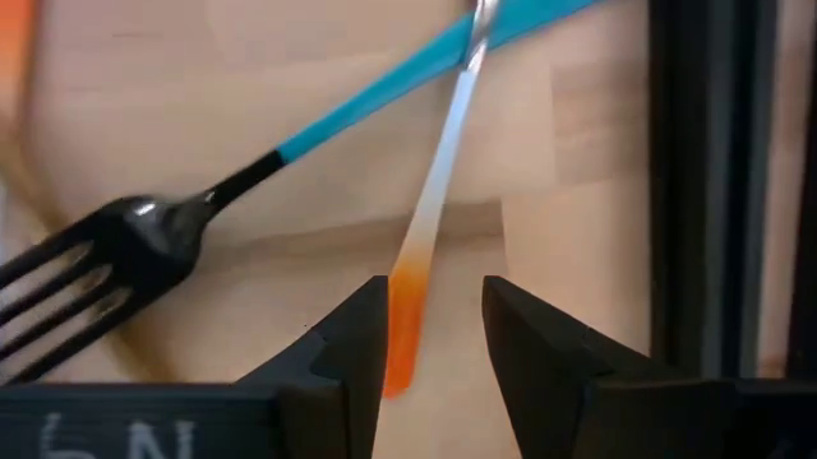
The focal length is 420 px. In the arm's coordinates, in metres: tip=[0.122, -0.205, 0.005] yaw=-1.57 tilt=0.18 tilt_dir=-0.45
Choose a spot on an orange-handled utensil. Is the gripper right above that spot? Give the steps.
Orange-handled utensil: at (421, 242)
Going straight down, the gripper lands at: (435, 276)
Error right in the image ≈ -0.004 m
Error up in the image ≈ 0.011 m
Image right, in the arm's axes = (cos(yaw), sin(yaw)) = (cos(-1.57), sin(-1.57)) = (0.001, -1.000)
Image up, in the arm's axes = (-sin(yaw), cos(yaw)) = (1.000, 0.001)
Move = error right × image right + error up × image up = -0.004 × (0.001, -1.000) + 0.011 × (1.000, 0.001) = (0.011, 0.004) m
Target = tip + move = (0.122, -0.205) + (0.011, 0.004) = (0.133, -0.201) m
Distance to move = √(0.011² + 0.004²) = 0.012 m
Lined up (within 0.02 m)? 0.012 < 0.02, so yes
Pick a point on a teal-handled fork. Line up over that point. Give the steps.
Teal-handled fork: at (192, 218)
Going straight down, the gripper lands at: (435, 276)
Error right in the image ≈ -0.067 m
Error up in the image ≈ 0.020 m
Image right, in the arm's axes = (cos(yaw), sin(yaw)) = (cos(-1.57), sin(-1.57)) = (0.001, -1.000)
Image up, in the arm's axes = (-sin(yaw), cos(yaw)) = (1.000, 0.001)
Move = error right × image right + error up × image up = -0.067 × (0.001, -1.000) + 0.020 × (1.000, 0.001) = (0.020, 0.067) m
Target = tip + move = (0.122, -0.205) + (0.020, 0.067) = (0.142, -0.138) m
Distance to move = √(0.020² + 0.067²) = 0.070 m
Already lined up (within 0.02 m)? 0.070 ≥ 0.02, so no
